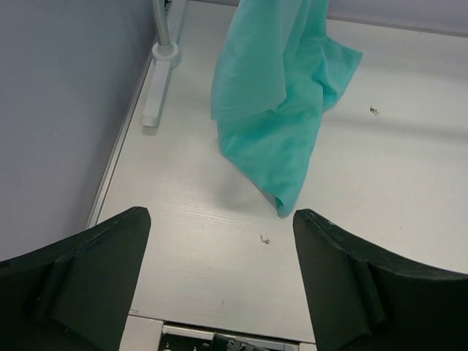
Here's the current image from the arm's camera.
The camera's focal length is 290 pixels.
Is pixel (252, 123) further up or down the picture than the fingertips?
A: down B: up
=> B: up
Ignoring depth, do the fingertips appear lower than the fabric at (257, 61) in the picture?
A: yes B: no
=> A: yes
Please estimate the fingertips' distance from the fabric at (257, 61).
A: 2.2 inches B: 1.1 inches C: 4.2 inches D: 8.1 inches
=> D: 8.1 inches
